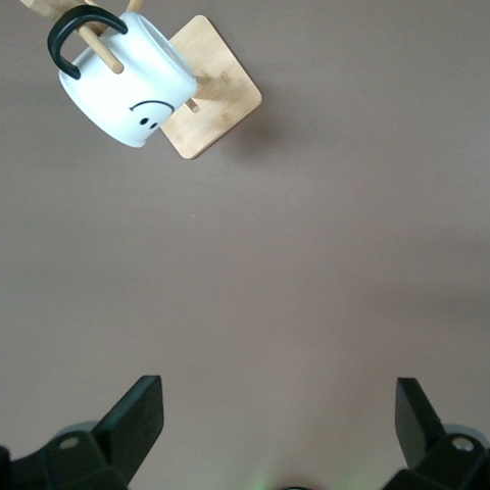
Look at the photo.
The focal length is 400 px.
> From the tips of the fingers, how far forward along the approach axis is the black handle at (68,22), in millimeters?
158 mm
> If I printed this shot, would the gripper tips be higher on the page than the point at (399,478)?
yes
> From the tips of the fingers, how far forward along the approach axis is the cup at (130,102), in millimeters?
185 mm
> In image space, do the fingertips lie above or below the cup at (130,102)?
below
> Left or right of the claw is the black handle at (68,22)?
left
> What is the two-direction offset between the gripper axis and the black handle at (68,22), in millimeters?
172 mm to the left, 224 mm up
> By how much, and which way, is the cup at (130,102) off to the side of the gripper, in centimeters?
13.8 cm to the left
